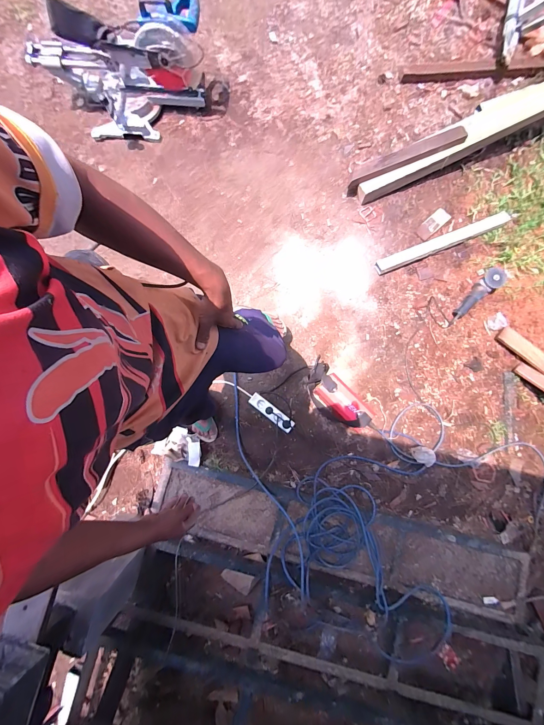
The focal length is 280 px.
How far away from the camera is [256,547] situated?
1229 millimetres

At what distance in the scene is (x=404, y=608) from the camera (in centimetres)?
118.9

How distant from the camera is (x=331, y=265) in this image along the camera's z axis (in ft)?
4.652

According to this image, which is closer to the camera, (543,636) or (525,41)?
(543,636)

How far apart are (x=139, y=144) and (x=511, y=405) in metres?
2.239

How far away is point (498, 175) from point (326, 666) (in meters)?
2.306

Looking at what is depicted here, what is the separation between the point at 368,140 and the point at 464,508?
187.2 centimetres

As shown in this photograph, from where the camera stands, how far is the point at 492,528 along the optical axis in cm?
126.4

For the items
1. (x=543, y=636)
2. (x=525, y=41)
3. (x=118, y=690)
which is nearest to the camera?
(x=118, y=690)

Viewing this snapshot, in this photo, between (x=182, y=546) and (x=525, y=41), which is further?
(x=525, y=41)

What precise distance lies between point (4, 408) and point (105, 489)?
1.419m

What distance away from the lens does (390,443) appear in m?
1.318

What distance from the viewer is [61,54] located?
1273mm

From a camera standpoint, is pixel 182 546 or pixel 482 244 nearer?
pixel 182 546

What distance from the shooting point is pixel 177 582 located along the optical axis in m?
1.200

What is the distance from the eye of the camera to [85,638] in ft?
2.664

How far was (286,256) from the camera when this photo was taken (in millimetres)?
1411

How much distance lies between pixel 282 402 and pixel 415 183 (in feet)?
4.230

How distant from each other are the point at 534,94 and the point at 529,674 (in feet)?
8.255

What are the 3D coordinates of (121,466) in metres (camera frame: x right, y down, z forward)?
(-0.691, 0.478, 1.299)

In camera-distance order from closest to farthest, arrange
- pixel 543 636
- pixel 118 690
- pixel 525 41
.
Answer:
pixel 118 690 → pixel 543 636 → pixel 525 41

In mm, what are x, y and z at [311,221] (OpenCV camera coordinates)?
(199, -714, 1421)

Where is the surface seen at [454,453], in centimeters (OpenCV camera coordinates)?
(85.7, 42.9, 131.9)
